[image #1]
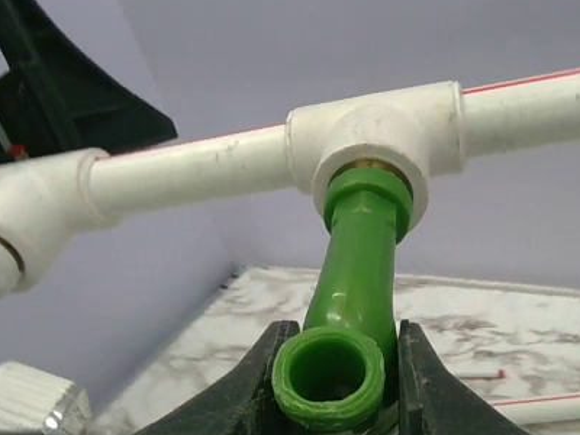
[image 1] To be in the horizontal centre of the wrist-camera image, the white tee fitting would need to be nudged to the right.
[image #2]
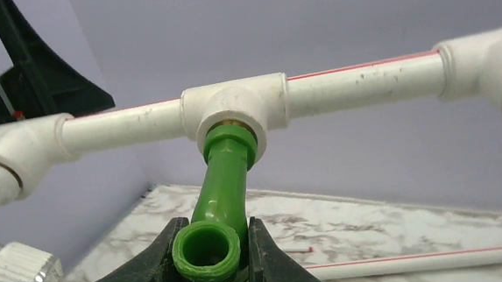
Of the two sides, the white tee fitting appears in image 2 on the left.
